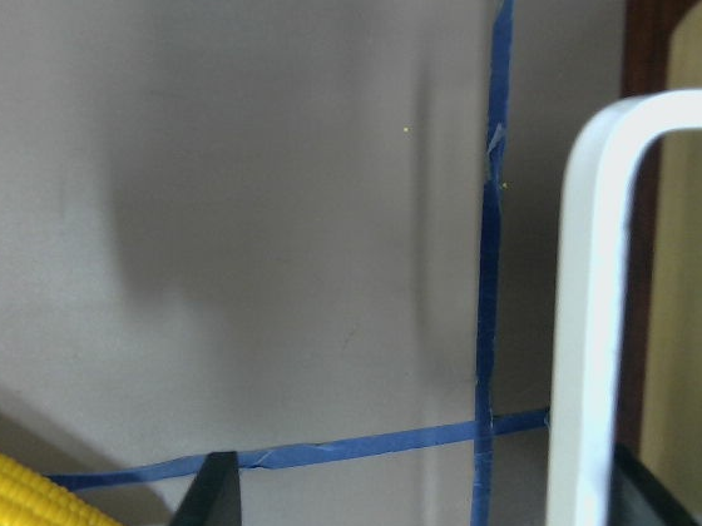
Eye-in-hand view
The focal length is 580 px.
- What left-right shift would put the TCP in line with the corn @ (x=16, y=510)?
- left by 5 in
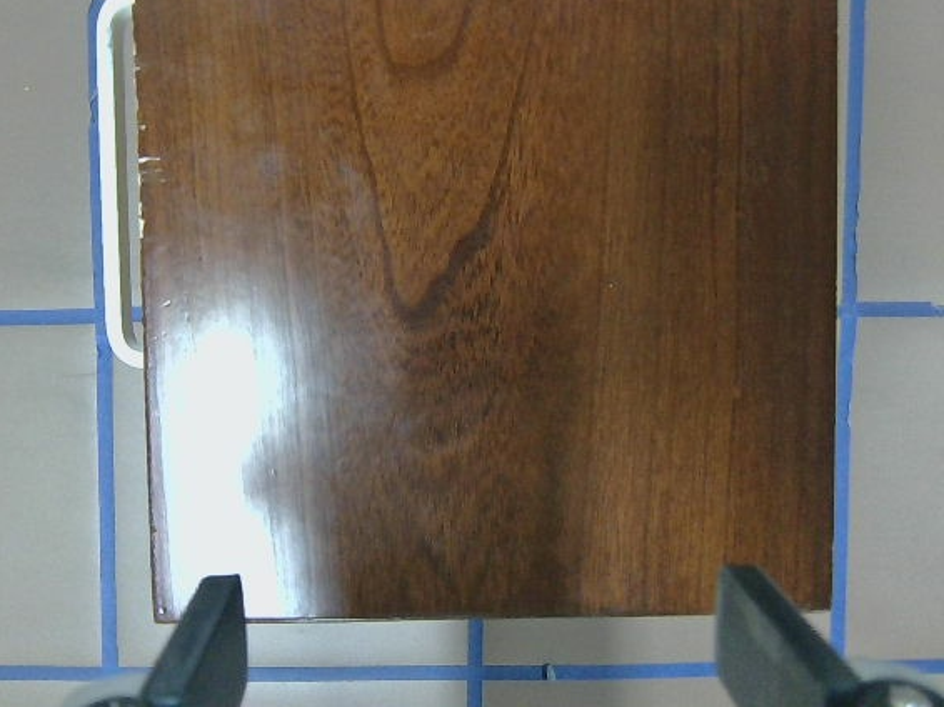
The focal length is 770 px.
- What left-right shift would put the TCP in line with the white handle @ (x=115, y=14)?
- left by 6 in
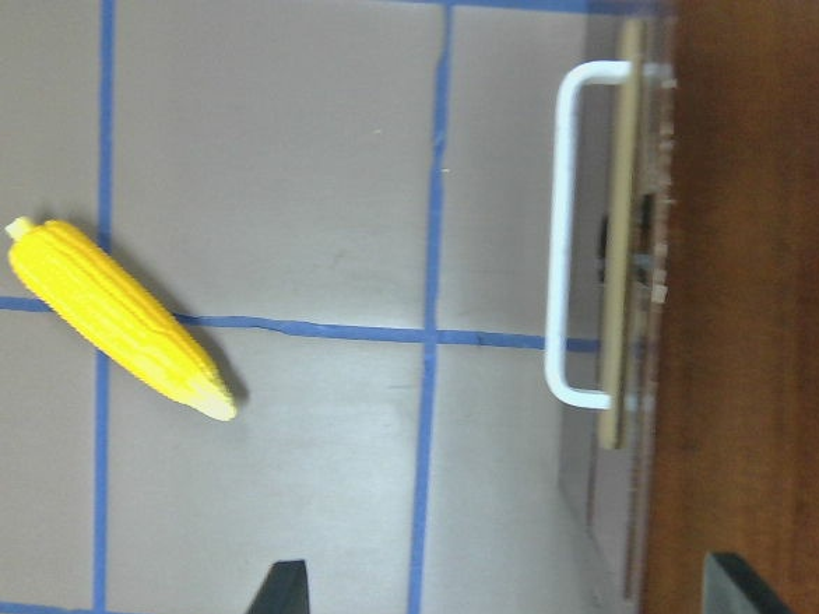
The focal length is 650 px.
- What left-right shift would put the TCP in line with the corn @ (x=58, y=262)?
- left by 11 in
